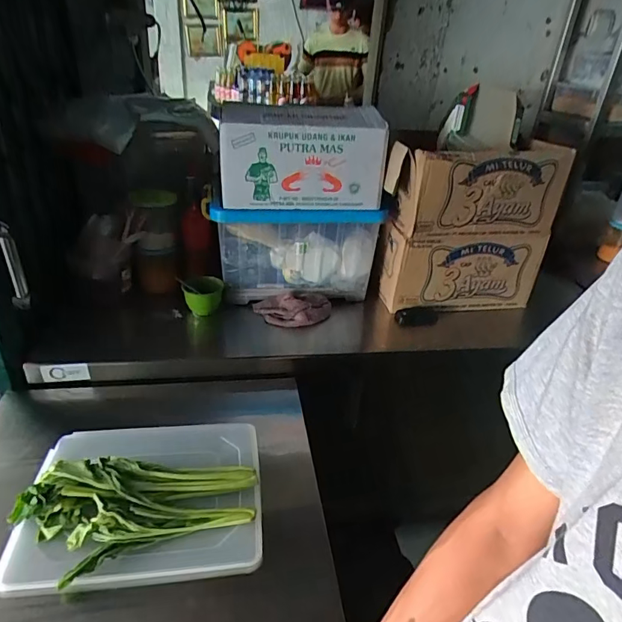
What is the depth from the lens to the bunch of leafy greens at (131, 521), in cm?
68.0
